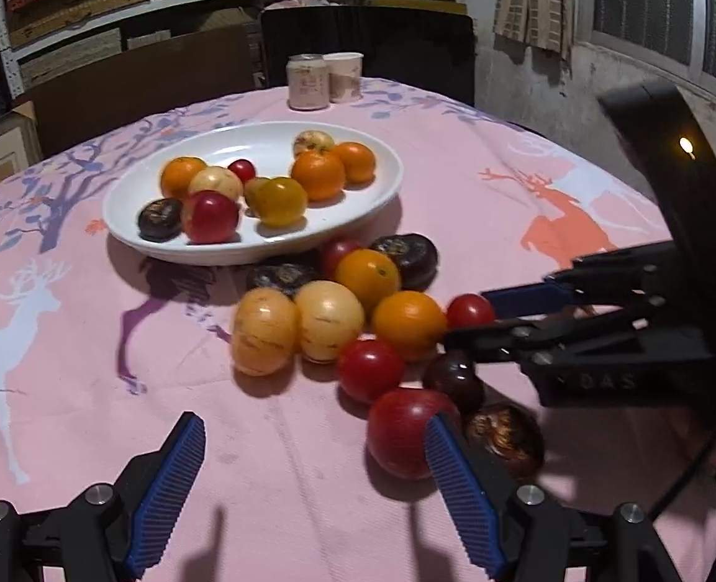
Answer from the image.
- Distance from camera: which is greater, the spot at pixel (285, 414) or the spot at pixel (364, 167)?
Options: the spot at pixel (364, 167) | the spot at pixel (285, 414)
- the spot at pixel (364, 167)
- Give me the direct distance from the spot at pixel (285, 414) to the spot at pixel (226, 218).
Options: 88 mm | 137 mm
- 137 mm
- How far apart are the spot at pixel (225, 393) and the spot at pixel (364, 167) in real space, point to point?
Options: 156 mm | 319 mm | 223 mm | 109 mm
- 223 mm
